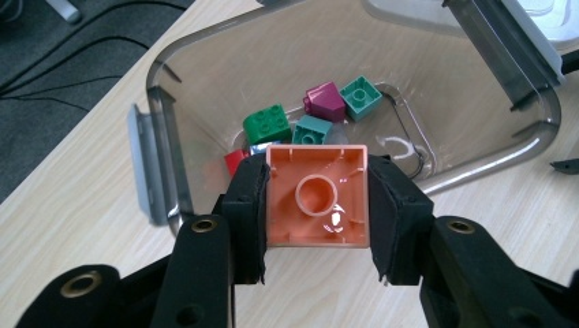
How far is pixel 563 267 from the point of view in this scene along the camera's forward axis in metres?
0.252

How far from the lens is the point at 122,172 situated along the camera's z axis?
0.339m

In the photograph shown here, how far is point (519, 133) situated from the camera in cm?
17.6

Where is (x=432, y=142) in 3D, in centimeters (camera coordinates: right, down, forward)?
(14.6, -2.2, 30.2)

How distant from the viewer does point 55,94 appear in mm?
1215

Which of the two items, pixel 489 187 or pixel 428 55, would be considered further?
pixel 428 55

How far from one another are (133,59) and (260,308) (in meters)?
1.262

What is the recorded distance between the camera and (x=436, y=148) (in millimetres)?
300

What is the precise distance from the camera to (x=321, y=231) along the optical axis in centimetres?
9.7

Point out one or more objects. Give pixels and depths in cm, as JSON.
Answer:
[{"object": "green brick", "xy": [268, 125], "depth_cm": 29.9}, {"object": "orange brick", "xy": [317, 198], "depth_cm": 9.9}]

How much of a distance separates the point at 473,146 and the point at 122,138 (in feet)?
1.276

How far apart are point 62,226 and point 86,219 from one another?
30mm

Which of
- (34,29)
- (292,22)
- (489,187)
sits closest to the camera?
(292,22)

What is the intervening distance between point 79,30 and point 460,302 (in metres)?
1.697

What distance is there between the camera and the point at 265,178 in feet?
0.305

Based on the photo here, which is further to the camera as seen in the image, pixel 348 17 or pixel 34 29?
pixel 34 29

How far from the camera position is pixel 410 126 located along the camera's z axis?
309 mm

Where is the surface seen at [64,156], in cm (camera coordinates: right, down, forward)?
(-27.3, -0.9, 35.8)
